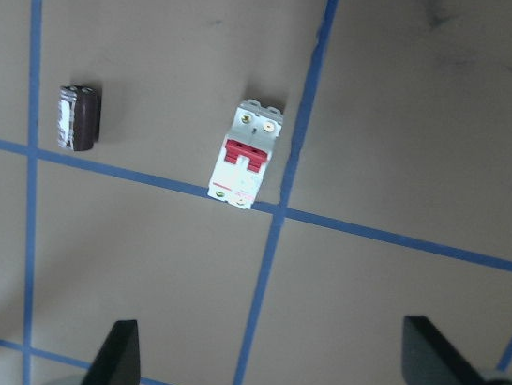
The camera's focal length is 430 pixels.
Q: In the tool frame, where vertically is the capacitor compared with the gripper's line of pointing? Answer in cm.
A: 9.5 up
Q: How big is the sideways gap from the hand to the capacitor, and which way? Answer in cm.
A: 13.9 to the left
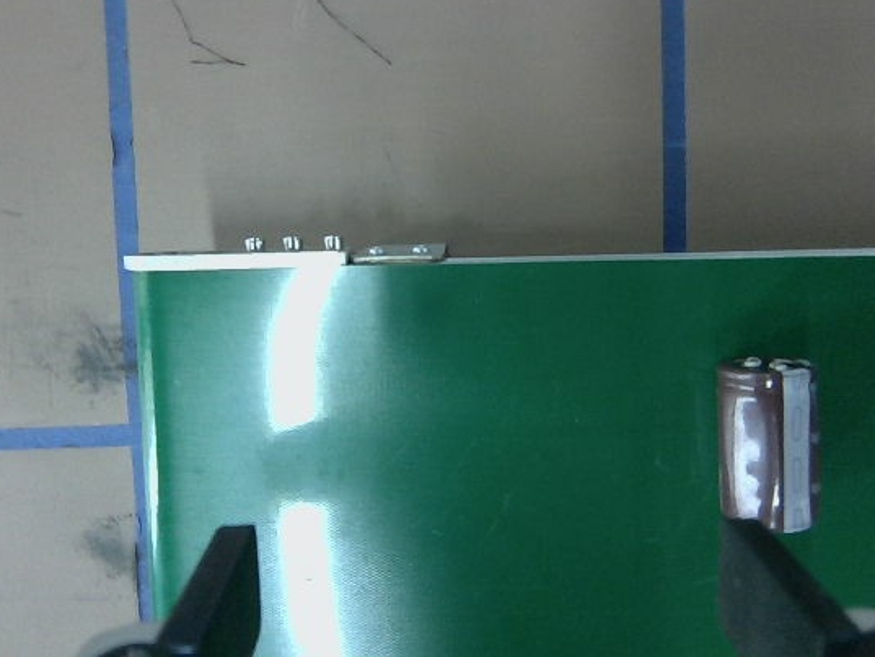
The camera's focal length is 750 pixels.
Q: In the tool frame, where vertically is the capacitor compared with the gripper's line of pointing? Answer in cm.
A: 0.5 up
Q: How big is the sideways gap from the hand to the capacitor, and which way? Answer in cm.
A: 10.1 to the right
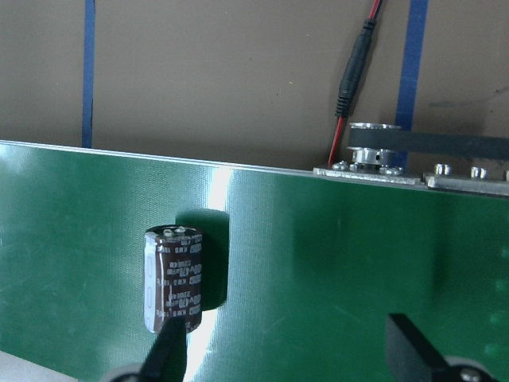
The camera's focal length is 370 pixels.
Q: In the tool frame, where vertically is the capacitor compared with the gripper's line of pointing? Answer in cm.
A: 0.9 up
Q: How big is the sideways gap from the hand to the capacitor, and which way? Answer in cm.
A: 5.5 to the left
